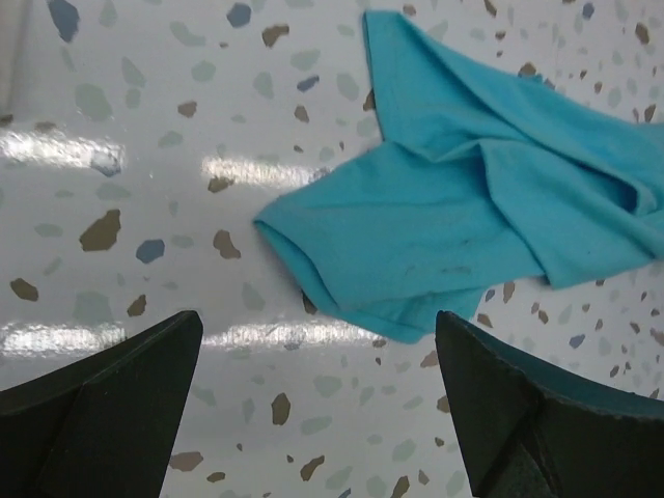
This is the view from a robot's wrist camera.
Camera-to-spot at (304,254) range? I need it in cm.

24.8

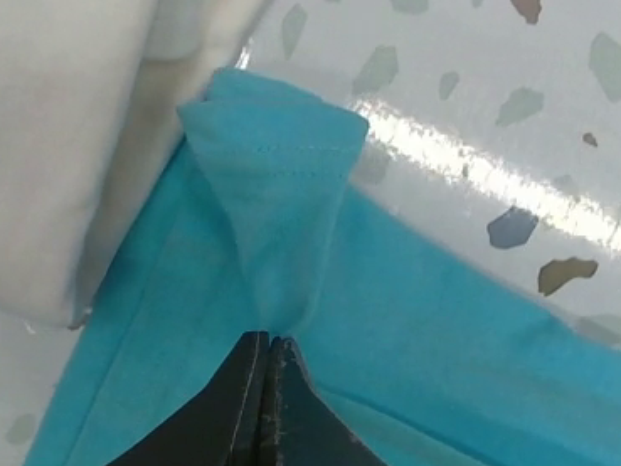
Camera-to-spot at (73,367) range? I need it in cm.

19.6

